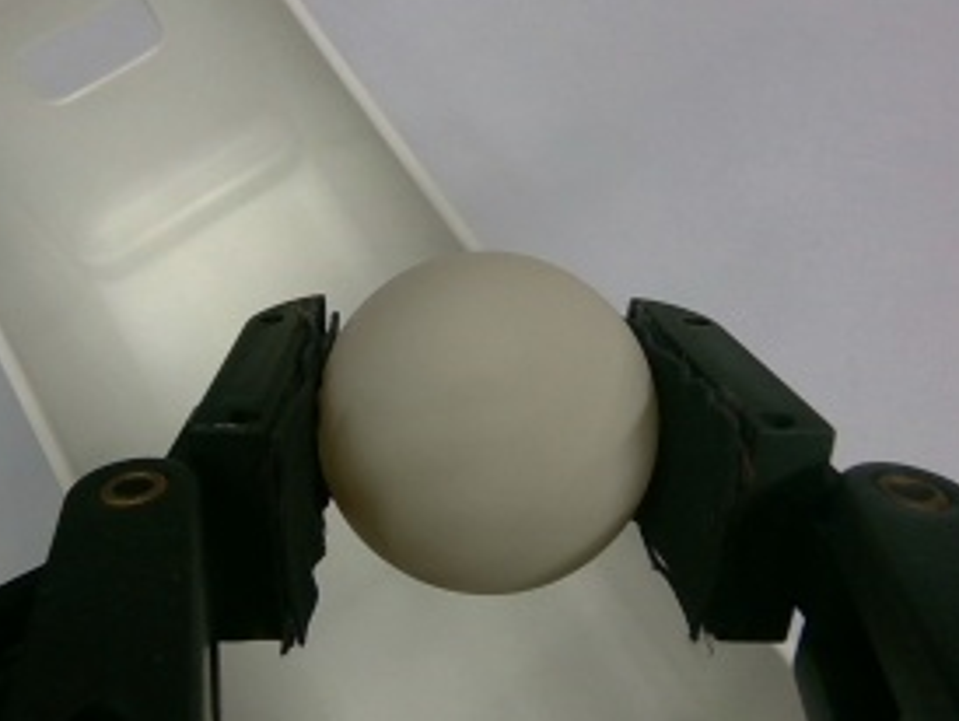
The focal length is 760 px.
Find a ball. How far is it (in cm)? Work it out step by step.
Position in the image: (484, 397)
Endpoints: (488, 253), (488, 593)
Size in the image = 593 - 253 = 340 px
True size ≈ 4.0 cm
Distance from the camera = focal length * true size / size in the image = 760 * 4.0 / 340 = 8.9 cm
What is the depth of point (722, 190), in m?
0.255
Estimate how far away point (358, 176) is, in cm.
26.8
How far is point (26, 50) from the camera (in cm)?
20.8
